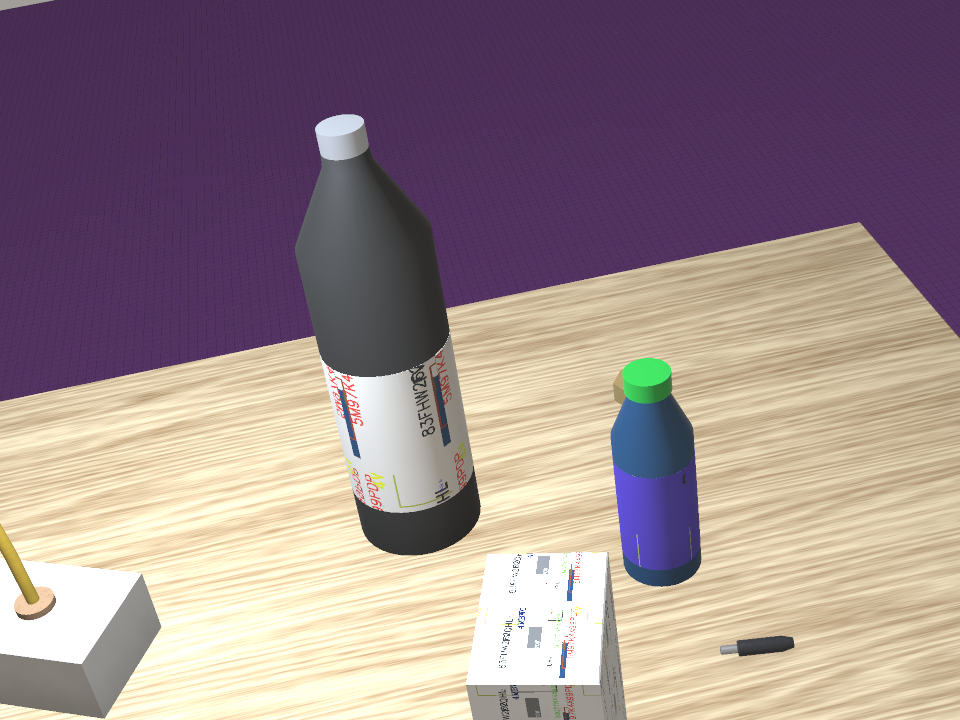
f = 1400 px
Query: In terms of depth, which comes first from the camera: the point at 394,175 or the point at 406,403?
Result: the point at 406,403
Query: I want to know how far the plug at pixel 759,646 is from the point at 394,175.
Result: 280.6cm
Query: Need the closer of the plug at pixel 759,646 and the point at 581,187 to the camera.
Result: the plug at pixel 759,646
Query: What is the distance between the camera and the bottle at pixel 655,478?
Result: 87.3cm
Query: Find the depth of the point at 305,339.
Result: 123.6cm
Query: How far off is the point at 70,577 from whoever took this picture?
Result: 93.1cm
